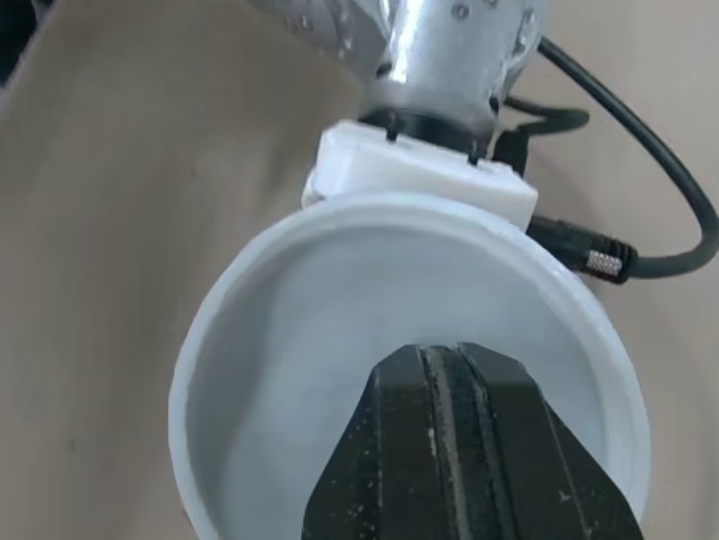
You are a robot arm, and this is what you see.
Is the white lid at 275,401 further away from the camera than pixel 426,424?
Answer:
yes
